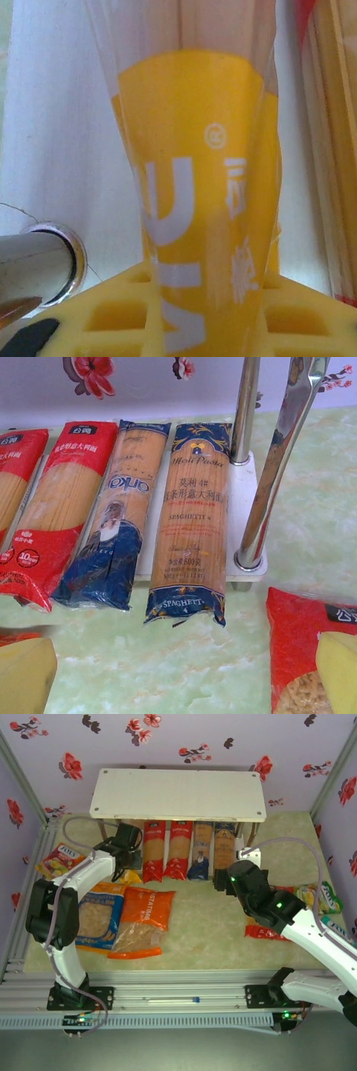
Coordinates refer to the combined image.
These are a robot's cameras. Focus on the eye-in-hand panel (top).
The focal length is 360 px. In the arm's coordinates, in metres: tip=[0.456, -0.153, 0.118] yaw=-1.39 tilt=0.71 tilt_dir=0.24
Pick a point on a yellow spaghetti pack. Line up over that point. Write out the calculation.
Yellow spaghetti pack: at (193, 157)
Spot straight below the gripper: (207, 259)
Gap right in the picture ~ 0.001 m
Gap up in the picture ~ 0.020 m
Picture right, in the arm's axes = (cos(yaw), sin(yaw)) = (cos(-1.39), sin(-1.39)) = (0.180, -0.984)
Picture up, in the arm's axes = (-sin(yaw), cos(yaw)) = (0.984, 0.180)
Move = gap right * picture right + gap up * picture up = 0.001 * (0.180, -0.984) + 0.020 * (0.984, 0.180) = (0.020, 0.003) m
Goal = tip + move = (0.456, -0.153) + (0.020, 0.003) = (0.476, -0.150) m
Distance to move = sqrt(0.020**2 + 0.003**2) = 0.02022 m
Lined up before the move (within 0.02 m)? 0.02022 >= 0.02, so no
